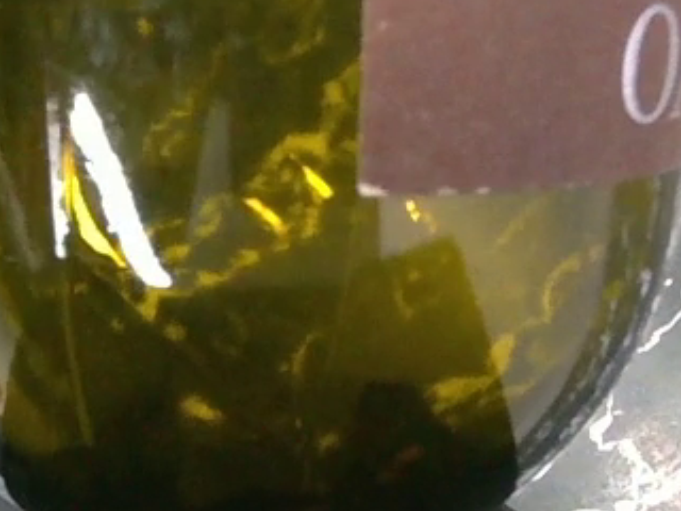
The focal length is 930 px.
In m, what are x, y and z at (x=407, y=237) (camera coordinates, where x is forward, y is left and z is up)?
(0.078, -0.006, 0.001)

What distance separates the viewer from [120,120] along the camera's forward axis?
74 millimetres

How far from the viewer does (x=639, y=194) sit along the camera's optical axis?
0.09 metres

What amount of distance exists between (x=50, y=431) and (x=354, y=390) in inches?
1.13

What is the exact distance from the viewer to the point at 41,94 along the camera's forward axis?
0.07m

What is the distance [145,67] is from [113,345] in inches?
0.95

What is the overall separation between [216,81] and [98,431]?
0.111ft

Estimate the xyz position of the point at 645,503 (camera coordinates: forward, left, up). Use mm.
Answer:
(331, -111, -90)

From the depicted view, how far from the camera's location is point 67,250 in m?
0.08

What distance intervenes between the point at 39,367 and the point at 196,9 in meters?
0.04

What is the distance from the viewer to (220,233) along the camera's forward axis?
0.08 m

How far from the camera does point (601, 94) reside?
0.08 metres

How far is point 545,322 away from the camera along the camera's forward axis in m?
0.09

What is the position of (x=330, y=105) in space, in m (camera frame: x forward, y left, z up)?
(0.073, 0.001, 0.012)

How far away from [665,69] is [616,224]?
0.01 m

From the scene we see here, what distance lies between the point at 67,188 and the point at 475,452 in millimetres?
45

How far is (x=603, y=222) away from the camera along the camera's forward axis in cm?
8.7

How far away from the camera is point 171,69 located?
7.2cm
